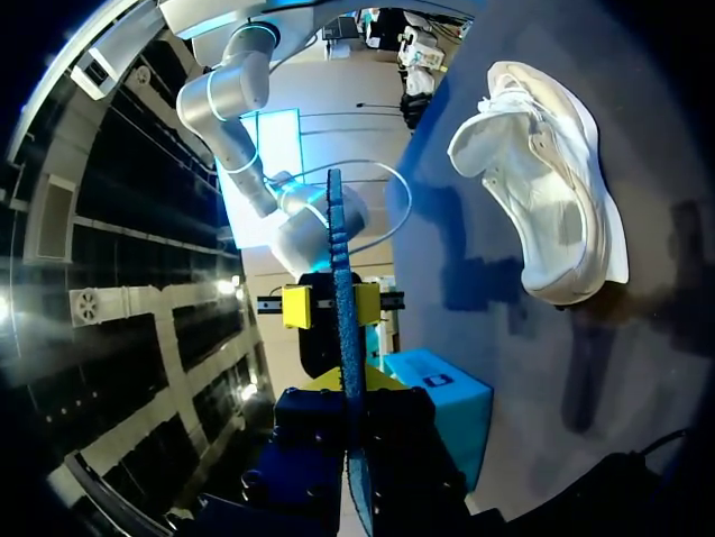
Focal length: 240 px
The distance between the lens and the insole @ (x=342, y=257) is 0.098m.
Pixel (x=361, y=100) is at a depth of 2.074m.
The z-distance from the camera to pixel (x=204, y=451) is 2.815m.
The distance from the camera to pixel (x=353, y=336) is 0.087m.
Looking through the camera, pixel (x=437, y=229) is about 0.565m away.
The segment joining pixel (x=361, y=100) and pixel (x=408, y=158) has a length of 1.995m.
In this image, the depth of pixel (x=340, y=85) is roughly 2.026m.
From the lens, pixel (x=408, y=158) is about 0.695m away.
